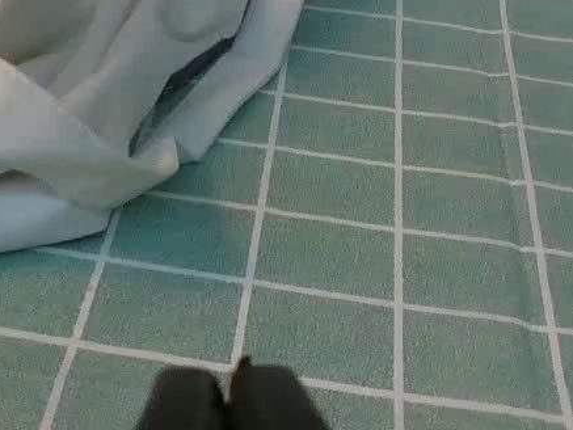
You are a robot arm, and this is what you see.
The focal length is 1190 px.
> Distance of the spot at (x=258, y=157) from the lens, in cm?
43.6 cm
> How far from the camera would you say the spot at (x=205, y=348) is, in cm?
35.3 cm
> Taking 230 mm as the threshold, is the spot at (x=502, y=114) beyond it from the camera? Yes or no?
yes
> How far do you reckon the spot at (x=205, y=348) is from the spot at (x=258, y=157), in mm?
103 mm
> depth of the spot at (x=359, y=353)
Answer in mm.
361 mm
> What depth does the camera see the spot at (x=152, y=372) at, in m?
0.342 m
